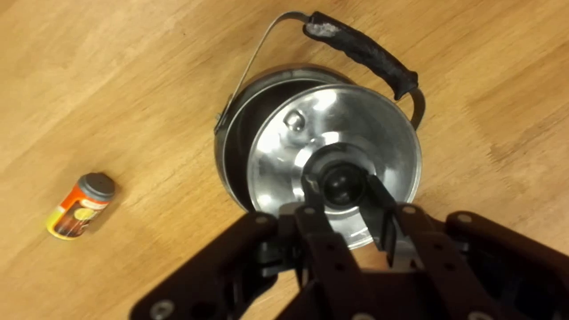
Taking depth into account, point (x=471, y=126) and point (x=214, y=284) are 26.4 cm apart.
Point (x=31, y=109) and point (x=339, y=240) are 27.7 cm apart.
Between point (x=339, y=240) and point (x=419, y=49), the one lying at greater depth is point (x=419, y=49).
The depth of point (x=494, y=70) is 26.2 cm.
